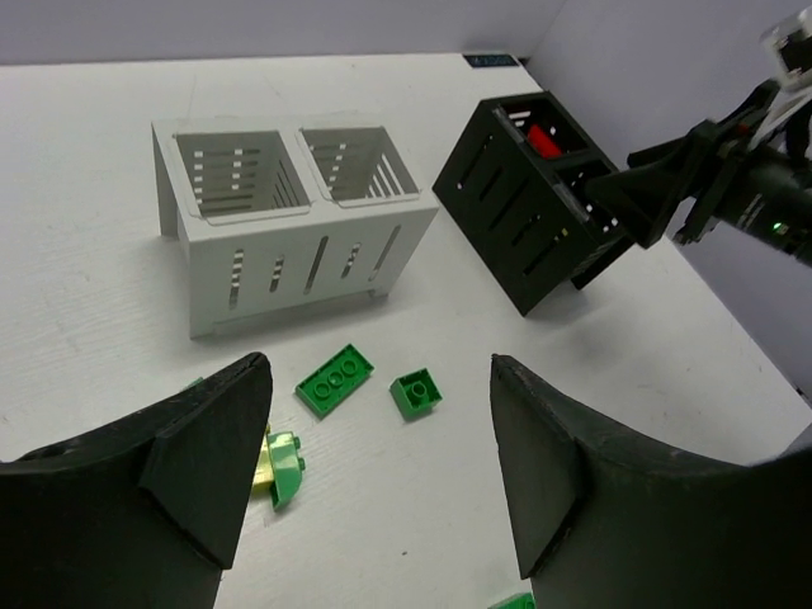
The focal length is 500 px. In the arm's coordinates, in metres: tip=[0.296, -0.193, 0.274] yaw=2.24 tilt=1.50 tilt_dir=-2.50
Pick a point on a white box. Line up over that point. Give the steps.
White box: at (260, 225)
Going straight down, the gripper lands at: (262, 529)
Gap right in the picture ≈ -0.044 m
Gap up in the picture ≈ 0.159 m
Picture right, in the arm's axes = (cos(yaw), sin(yaw)) = (cos(2.24), sin(2.24)) = (-0.620, 0.784)
Picture up, in the arm's axes = (-sin(yaw), cos(yaw)) = (-0.784, -0.620)
Move = gap right · picture right + gap up · picture up = -0.044 · (-0.620, 0.784) + 0.159 · (-0.784, -0.620) = (-0.097, -0.133) m
Goal = tip + move = (0.296, -0.193) + (-0.097, -0.133) = (0.199, -0.326) m
Distance to move = √((-0.097)² + (-0.133)²) = 0.165 m
Already lined up (within 0.02 m)? 0.165 ≥ 0.02, so no
